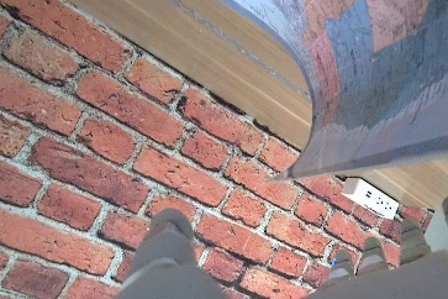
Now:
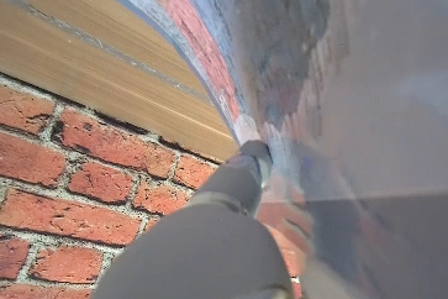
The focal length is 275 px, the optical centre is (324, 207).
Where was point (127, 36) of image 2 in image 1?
[241, 27]
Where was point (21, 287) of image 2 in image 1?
[139, 220]
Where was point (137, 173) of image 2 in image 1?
[232, 147]
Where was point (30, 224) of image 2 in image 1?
[152, 173]
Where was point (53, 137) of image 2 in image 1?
[178, 109]
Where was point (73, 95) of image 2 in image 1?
[196, 76]
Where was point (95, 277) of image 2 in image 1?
[187, 226]
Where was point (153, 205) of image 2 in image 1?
[239, 177]
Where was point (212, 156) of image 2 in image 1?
[294, 142]
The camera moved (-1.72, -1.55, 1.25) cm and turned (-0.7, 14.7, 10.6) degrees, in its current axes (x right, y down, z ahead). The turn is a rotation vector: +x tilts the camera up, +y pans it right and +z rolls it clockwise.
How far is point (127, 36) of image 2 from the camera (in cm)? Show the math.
In image 1: (241, 27)
Lens distortion: small, but non-square pixels can throw off triangulation
Depth by eye ≈ 26.1 cm
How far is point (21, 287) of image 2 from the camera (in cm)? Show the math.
In image 1: (139, 220)
Lens distortion: small, but non-square pixels can throw off triangulation
Depth by eye ≈ 43.4 cm
